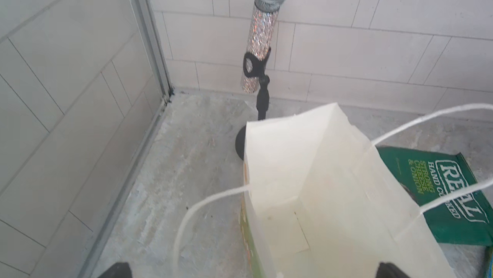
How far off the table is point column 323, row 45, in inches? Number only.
4.9
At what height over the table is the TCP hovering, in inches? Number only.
14.1
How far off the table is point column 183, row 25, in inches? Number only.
6.1
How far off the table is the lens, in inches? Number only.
18.2
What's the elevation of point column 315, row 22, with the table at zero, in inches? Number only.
6.9
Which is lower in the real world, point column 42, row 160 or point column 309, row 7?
point column 42, row 160
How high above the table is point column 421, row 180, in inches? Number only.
0.0
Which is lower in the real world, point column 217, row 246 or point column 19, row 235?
point column 217, row 246
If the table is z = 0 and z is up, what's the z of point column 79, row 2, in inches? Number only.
11.1
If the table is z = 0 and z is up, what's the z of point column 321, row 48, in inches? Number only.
4.7
